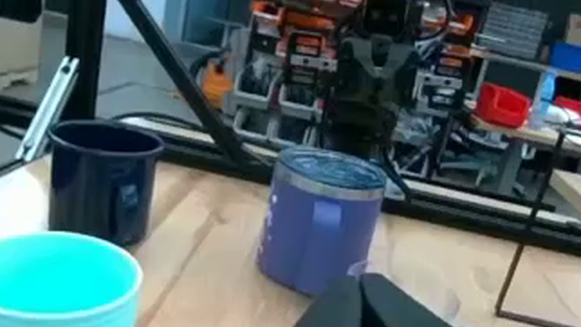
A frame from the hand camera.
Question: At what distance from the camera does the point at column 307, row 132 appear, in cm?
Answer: 232.6 centimeters

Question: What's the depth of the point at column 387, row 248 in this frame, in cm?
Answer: 63.5 centimeters

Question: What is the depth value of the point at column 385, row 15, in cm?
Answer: 60.6 centimeters

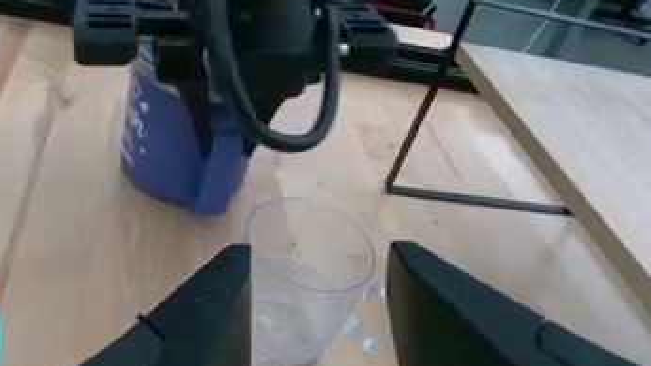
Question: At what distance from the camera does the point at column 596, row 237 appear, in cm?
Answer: 31.4 centimeters

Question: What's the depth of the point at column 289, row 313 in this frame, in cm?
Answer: 31.9 centimeters

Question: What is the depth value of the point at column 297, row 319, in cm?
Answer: 32.2 centimeters

